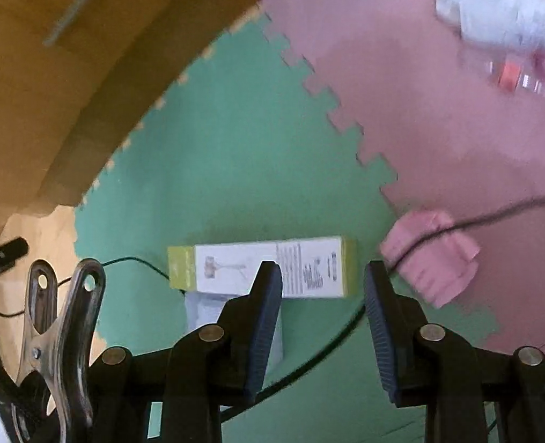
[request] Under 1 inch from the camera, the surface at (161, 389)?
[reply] no
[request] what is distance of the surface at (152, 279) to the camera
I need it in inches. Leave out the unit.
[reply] 17.5
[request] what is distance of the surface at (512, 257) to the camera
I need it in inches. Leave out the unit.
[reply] 8.8
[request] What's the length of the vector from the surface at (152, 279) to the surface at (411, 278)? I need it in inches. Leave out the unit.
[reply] 13.5
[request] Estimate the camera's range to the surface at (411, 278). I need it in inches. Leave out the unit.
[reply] 10.3
